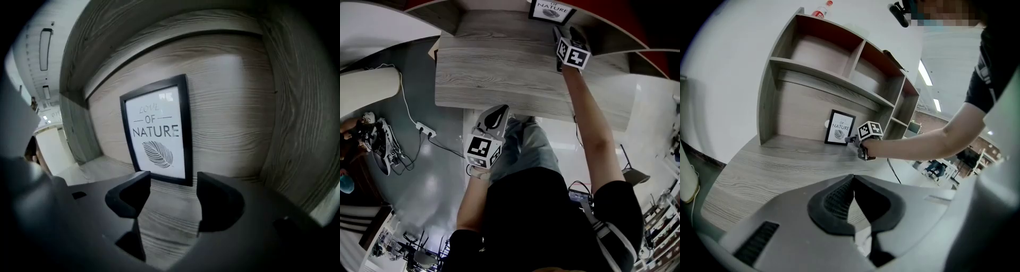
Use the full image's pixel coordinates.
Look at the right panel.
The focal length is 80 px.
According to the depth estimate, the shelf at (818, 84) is 0.341 metres from the camera.
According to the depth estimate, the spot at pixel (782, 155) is 0.256 metres from the camera.
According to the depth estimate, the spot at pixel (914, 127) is 2.125 metres from the camera.
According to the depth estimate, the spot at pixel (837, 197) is 0.069 metres from the camera.
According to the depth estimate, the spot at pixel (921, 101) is 3.072 metres from the camera.
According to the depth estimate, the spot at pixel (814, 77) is 0.316 metres from the camera.
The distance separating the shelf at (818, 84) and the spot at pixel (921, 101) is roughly 4.871 metres.
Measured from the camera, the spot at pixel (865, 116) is 0.537 metres away.
